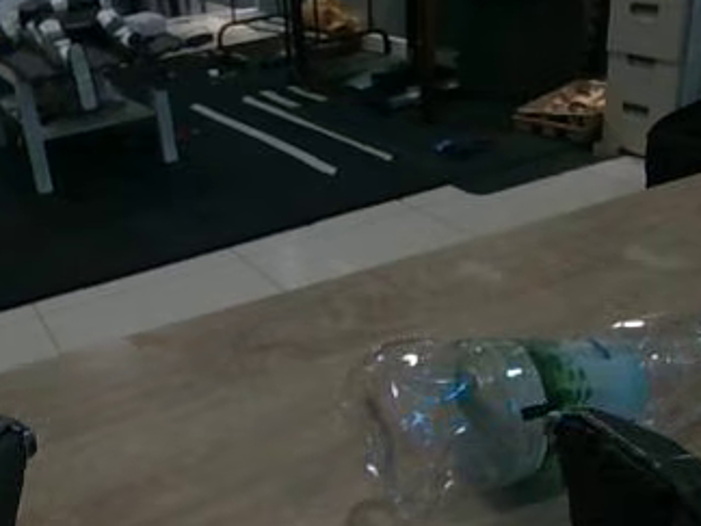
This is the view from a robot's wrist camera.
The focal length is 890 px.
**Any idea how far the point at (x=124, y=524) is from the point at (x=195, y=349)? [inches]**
about 5.5 in

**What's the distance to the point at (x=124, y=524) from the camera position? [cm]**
about 35.0 cm

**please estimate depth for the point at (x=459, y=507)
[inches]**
about 13.9 in

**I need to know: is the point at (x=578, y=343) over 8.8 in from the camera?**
yes

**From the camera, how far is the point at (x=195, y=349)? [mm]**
about 474 mm

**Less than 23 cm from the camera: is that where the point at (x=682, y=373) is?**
no

